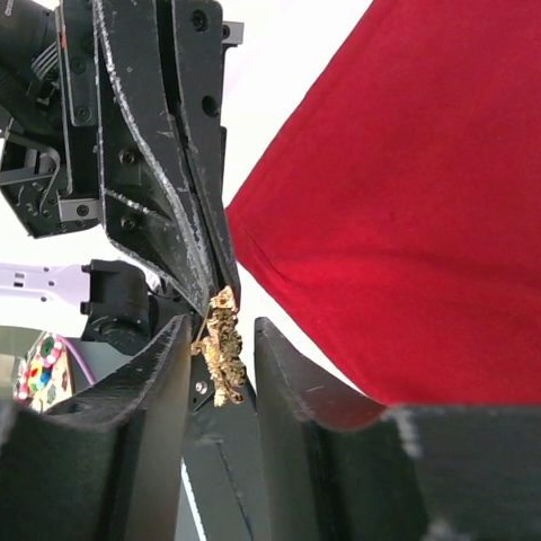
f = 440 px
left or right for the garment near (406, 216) right
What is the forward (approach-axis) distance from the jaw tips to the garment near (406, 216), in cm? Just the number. 19.3
